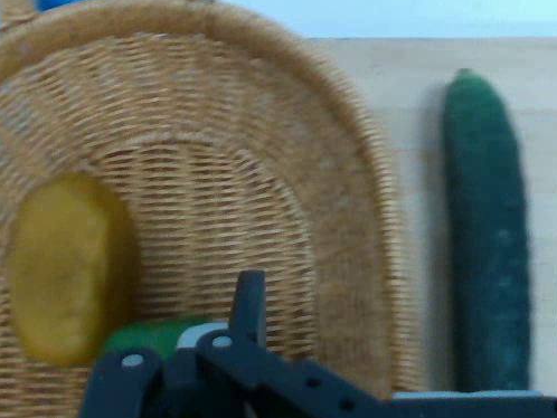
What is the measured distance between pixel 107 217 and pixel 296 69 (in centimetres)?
11.4

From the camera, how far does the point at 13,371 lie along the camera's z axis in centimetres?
35.3

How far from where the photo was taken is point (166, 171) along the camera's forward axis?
37.3 centimetres

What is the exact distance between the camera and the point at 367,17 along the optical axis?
390mm

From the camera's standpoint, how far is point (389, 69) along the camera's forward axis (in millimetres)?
373

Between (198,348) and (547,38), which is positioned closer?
(198,348)

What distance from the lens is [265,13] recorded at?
40.2 cm

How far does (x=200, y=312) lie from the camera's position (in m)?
0.35

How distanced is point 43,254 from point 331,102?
0.486ft

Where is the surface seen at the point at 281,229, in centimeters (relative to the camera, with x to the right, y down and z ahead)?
(0.1, 1.1, 35.3)

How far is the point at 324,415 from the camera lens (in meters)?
0.10

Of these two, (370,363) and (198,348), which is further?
(370,363)

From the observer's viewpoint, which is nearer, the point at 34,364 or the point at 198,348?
the point at 198,348

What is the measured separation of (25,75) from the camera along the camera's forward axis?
35.4cm

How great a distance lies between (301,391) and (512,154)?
0.24 meters

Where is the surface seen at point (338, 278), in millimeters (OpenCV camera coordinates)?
(30, 35, 335)

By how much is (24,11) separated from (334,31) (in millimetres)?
167

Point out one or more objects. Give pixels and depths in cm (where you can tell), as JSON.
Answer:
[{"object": "cucumber", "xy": [485, 245], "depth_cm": 30.2}, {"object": "pepper", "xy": [152, 341]}]
